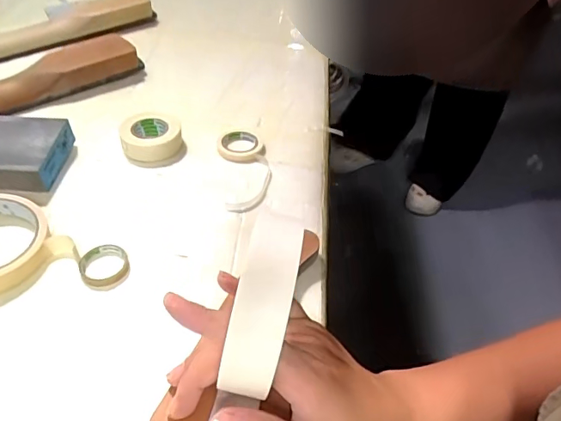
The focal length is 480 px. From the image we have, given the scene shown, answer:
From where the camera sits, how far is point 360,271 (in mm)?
1520

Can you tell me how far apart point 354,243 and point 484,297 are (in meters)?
0.479

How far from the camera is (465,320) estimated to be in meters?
1.617

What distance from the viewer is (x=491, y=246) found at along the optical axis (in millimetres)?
1529

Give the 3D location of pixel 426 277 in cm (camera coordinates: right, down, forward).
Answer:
(46.3, 21.5, 155.5)

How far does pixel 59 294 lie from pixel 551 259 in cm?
160.5

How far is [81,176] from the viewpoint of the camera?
413 millimetres

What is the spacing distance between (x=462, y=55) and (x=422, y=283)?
770mm

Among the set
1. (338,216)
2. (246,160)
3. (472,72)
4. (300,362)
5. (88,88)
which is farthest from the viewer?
(338,216)

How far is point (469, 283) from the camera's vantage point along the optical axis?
157.9 centimetres

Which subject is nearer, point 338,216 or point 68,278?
point 68,278

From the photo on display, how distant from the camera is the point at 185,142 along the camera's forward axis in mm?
455

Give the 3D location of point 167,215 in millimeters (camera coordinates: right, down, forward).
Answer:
(-91, 4, 379)

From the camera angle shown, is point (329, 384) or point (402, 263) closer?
point (329, 384)

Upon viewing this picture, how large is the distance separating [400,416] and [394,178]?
131.8 cm

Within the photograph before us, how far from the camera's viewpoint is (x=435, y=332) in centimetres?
162.1

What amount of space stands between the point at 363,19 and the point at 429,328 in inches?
45.53

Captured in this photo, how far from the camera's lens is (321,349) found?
0.250m

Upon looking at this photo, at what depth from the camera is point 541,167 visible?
160.4cm

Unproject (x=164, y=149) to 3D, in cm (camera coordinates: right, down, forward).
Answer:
(-10.4, -5.5, 42.5)

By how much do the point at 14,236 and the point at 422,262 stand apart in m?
1.345

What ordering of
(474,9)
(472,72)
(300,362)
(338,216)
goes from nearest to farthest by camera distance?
(300,362) < (474,9) < (472,72) < (338,216)

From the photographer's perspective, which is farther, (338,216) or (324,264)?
(338,216)
